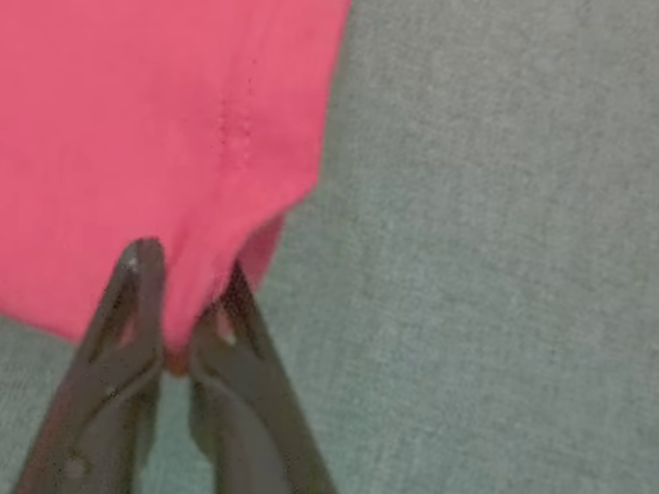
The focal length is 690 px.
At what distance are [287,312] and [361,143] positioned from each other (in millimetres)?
51

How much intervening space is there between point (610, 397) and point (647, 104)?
8.7 centimetres

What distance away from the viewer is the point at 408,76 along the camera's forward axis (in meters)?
0.202

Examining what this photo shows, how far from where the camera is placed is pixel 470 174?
200mm

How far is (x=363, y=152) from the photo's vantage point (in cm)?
19.2

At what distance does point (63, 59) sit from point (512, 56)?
5.10 inches

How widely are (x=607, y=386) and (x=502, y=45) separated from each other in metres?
0.097

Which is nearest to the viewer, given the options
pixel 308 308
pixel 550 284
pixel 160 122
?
pixel 160 122

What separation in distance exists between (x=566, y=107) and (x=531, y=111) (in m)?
0.011

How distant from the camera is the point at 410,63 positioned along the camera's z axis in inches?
7.99

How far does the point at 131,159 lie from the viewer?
14.4 centimetres

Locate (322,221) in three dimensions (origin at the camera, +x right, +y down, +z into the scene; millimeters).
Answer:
(-2, -7, 184)

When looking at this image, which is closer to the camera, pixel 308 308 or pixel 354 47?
pixel 308 308

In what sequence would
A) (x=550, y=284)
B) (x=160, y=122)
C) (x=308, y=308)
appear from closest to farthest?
(x=160, y=122), (x=308, y=308), (x=550, y=284)

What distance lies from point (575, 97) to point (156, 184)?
13.2 centimetres

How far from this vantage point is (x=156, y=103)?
15.0 cm

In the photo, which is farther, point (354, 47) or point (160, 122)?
point (354, 47)

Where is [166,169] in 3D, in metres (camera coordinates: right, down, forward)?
(-0.034, -0.016, 0.144)

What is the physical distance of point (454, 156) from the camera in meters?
0.200

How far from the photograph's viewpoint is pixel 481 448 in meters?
0.183

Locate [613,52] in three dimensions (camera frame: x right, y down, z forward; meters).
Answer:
(0.083, -0.058, 0.225)

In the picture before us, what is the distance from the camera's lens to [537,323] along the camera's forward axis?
0.195m
